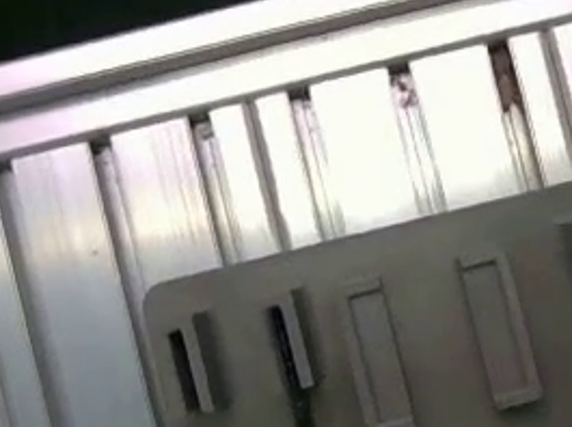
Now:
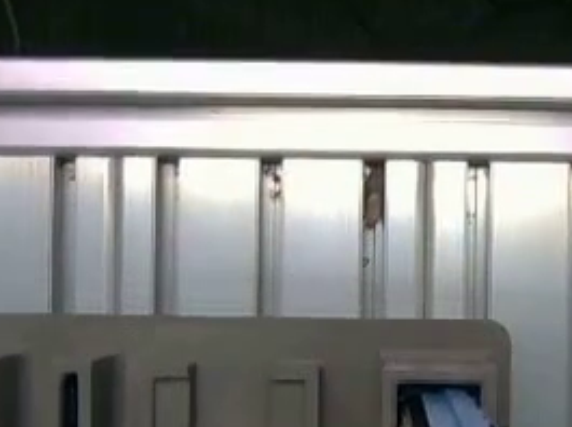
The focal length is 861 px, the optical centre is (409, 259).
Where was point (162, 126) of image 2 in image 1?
[284, 61]
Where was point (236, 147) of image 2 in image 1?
[361, 62]
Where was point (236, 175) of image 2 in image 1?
[367, 91]
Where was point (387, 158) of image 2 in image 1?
[508, 36]
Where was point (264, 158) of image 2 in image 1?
[390, 67]
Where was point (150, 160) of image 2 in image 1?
[281, 97]
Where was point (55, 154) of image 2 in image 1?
[187, 115]
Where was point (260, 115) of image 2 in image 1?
[373, 28]
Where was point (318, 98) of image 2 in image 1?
out of view
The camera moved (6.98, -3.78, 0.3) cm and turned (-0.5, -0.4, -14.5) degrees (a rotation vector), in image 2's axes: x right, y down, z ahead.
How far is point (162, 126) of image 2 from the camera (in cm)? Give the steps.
Same point in image 1: (284, 61)
Lens distortion: small
Without the rotation = (284, 61) rotated by (0.5, 0.4, 14.5) degrees = (344, 29)
Shift in x = 344 - 162 = 182 px
Pixels from centre = 344 - 409 = -65 px
Depth = (focal length * move right - pixels from centre * move ahead) / shift = (861 * 6.98 - (-65) * 0.3) / 182 = (6009.78 - (-19.5)) / 182 = 6029.28 / 182 = 33.1 cm
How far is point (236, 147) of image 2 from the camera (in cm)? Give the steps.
Same point in image 1: (361, 62)
Lens distortion: small
Without the rotation = (361, 62) rotated by (0.5, 0.4, 14.5) degrees = (419, 49)
Shift in x = 419 - 236 = 183 px
Pixels from centre = 419 - 409 = 10 px
Depth = (focal length * move right - pixels from centre * move ahead) / shift = (861 * 6.98 - 10 * 0.3) / 183 = (6009.78 - 3) / 183 = 6006.78 / 183 = 32.8 cm
